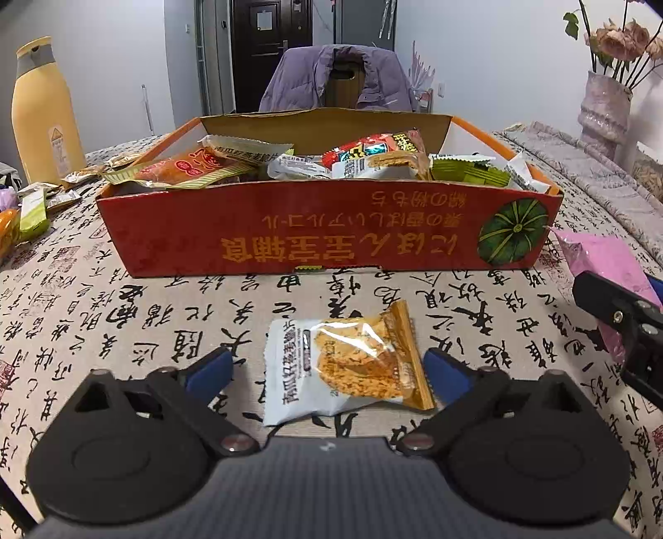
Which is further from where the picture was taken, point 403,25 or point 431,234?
point 403,25

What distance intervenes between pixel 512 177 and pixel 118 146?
757 mm

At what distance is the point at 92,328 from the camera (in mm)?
165

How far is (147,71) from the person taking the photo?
1837 millimetres

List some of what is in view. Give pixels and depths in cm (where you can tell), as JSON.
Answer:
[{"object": "red cardboard box", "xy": [323, 232], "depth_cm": 18.4}, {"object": "orange-and-white snack packet", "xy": [346, 365], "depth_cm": 13.9}, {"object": "yellow bottle", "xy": [44, 112]}]

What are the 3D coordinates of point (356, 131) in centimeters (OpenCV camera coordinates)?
(3.4, -17.8, 34.9)

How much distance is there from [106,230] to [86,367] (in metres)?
0.179

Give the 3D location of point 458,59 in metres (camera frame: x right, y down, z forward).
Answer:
(0.698, -1.167, 1.256)

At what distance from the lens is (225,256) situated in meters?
0.194

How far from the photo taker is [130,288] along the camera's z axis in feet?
0.643

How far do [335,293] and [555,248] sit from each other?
221 mm

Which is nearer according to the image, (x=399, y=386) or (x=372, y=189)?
(x=399, y=386)

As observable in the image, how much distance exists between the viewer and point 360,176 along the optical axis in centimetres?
20.5

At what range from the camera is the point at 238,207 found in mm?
168

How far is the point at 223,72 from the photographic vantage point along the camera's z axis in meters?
3.380

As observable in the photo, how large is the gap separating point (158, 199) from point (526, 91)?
4.068 feet

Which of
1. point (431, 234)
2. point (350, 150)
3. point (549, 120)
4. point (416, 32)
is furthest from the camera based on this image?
point (416, 32)

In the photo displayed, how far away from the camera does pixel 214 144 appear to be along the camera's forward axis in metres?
0.198
